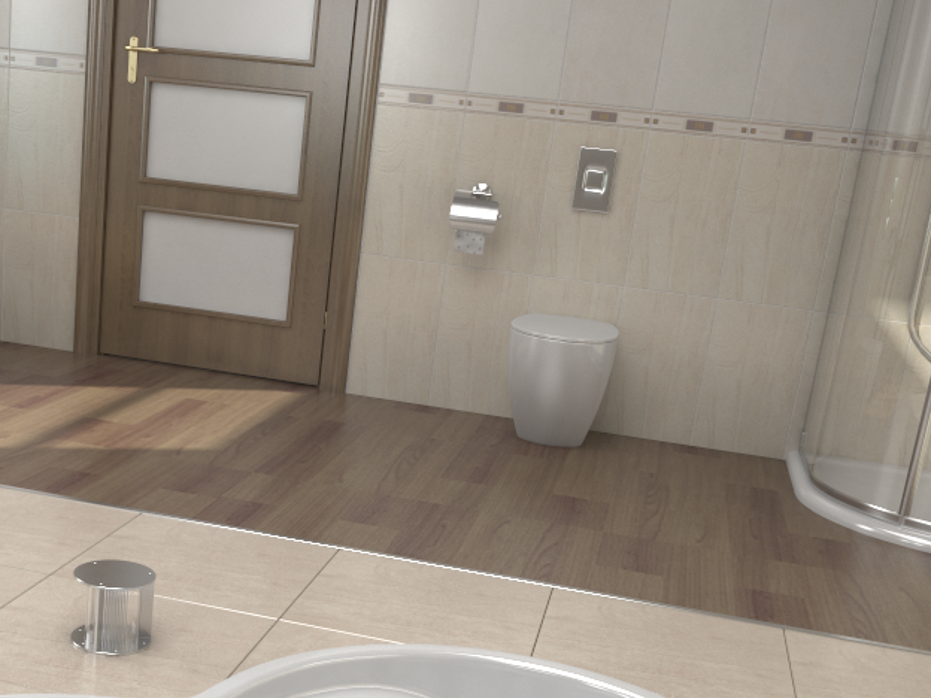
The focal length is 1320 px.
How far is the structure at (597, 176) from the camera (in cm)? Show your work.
Endpoints: (599, 148), (590, 211)
Actual size ≈ 21.0 cm
Size in pixels = √((599 − 590)² + (211 − 148)²) = 64 px
Depth = focal length × actual size ÷ size in pixels = 1320 × 21.0 ÷ 64 = 433.1 cm
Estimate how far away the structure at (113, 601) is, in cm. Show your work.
Endpoints: (113, 559), (113, 654)
Actual size ≈ 17.6 cm
Size in pixels = 654 − 559 = 95 px
Depth = focal length × actual size ÷ size in pixels = 1320 × 17.6 ÷ 95 = 244.5 cm
